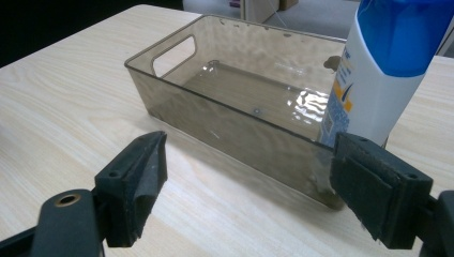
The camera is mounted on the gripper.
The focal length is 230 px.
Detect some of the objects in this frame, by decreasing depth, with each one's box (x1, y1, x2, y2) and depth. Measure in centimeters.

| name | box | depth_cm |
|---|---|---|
| translucent gray plastic bin | [125, 16, 344, 208] | 32.1 |
| white and blue bottle | [319, 0, 454, 147] | 10.9 |

